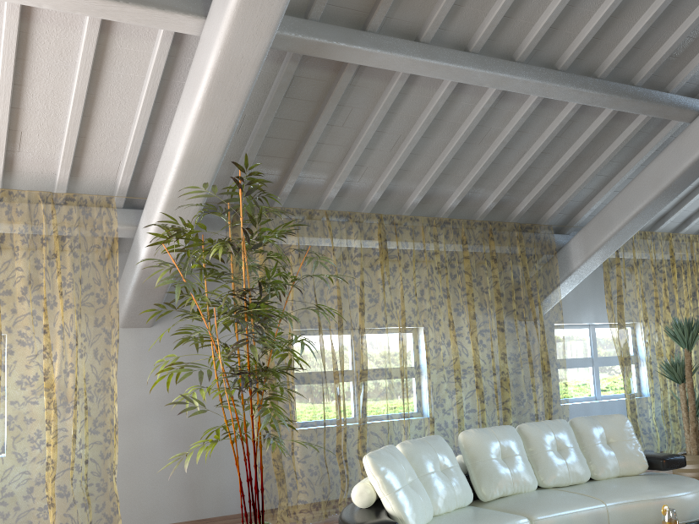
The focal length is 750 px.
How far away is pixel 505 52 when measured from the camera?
18.3 ft

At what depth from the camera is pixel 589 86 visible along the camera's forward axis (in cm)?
584

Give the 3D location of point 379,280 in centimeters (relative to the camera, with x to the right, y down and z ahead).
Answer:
(47, 29, 1175)

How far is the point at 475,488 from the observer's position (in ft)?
14.5

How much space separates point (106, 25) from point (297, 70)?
50.7 inches

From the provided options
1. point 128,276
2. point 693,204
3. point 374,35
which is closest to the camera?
point 374,35

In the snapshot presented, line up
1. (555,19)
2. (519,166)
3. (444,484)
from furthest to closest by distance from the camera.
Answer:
1. (519,166)
2. (555,19)
3. (444,484)

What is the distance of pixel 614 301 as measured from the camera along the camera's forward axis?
1359cm

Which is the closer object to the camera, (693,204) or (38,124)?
(38,124)

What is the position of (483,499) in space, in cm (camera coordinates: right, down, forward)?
(79, 141, 439)

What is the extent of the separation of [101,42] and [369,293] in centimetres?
757

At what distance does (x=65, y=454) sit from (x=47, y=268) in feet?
8.82

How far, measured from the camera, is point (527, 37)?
5.48 m

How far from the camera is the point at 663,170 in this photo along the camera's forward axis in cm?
671

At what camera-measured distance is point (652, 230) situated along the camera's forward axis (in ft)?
28.1

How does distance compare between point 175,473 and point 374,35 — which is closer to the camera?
point 374,35

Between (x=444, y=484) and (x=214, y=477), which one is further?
(x=214, y=477)

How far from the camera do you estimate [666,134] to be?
6938 millimetres

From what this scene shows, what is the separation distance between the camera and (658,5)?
18.0ft

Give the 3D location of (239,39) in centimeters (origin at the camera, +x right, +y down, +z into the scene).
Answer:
(-60, -122, 414)

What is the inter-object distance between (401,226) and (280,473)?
249 inches

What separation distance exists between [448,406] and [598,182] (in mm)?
4767

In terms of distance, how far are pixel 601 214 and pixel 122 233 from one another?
14.8ft
